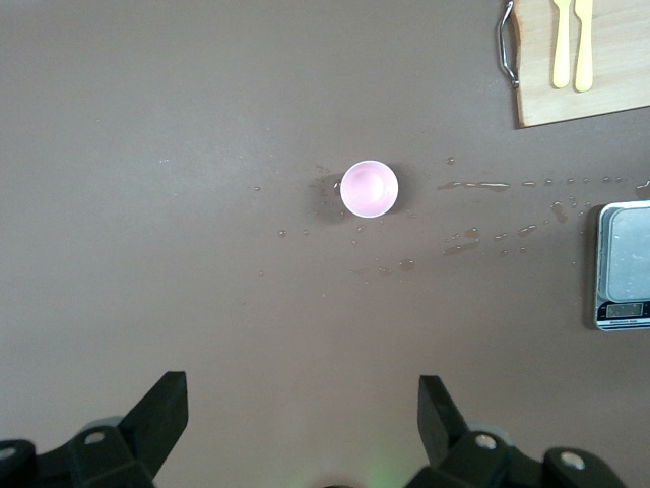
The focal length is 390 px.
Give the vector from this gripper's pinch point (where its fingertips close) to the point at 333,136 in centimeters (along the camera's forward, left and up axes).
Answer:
(43.3, -1.9, 23.1)

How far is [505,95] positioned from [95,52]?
61.4cm

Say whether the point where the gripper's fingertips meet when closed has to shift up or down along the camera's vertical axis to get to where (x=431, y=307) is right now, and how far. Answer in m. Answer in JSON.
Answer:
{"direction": "down", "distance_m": 0.034}

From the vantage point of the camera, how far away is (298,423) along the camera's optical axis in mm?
688

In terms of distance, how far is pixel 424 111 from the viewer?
58.7cm

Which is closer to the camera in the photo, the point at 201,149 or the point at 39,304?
the point at 201,149

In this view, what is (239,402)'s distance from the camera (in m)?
0.68

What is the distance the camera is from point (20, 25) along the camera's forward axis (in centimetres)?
58.1

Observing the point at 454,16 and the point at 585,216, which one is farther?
the point at 585,216

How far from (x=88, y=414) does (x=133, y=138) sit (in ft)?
1.61

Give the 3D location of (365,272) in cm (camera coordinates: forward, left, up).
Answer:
(63.5, -5.9, -4.0)

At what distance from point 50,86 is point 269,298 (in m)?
0.47

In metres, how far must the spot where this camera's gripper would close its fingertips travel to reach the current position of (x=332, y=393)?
0.55

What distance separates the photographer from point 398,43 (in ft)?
1.87

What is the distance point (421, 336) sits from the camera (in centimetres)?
65.2

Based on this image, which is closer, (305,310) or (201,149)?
(201,149)

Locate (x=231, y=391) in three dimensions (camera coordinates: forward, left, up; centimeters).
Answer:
(68.1, 16.8, -24.9)

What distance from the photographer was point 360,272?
0.64m

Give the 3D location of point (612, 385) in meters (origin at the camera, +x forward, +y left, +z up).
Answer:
(0.657, -0.480, -0.232)

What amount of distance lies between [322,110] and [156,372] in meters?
0.52

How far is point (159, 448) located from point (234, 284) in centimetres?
52.4

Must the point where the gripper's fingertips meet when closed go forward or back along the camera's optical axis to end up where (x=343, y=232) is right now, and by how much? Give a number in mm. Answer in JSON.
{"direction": "forward", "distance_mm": 460}

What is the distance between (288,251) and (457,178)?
0.29 m

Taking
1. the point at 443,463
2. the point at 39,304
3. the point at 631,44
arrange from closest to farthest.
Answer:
the point at 443,463 → the point at 631,44 → the point at 39,304

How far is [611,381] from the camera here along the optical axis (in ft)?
2.15

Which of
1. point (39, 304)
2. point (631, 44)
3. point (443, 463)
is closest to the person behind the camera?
point (443, 463)

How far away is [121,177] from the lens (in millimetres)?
618
